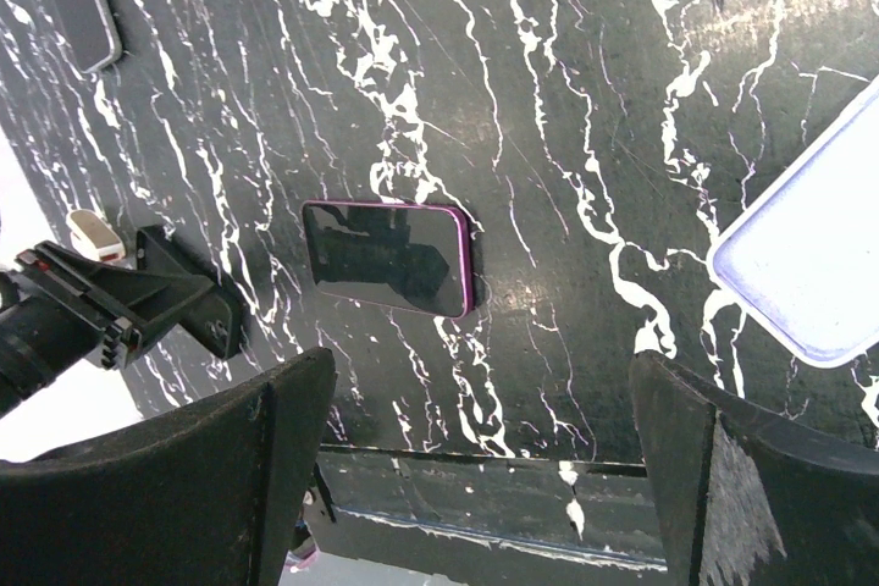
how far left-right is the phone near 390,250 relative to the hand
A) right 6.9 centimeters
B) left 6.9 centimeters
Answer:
B
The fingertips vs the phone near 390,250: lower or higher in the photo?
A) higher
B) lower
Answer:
B
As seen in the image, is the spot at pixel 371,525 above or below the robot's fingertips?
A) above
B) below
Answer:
B
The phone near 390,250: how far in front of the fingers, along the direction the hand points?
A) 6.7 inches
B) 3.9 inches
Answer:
A
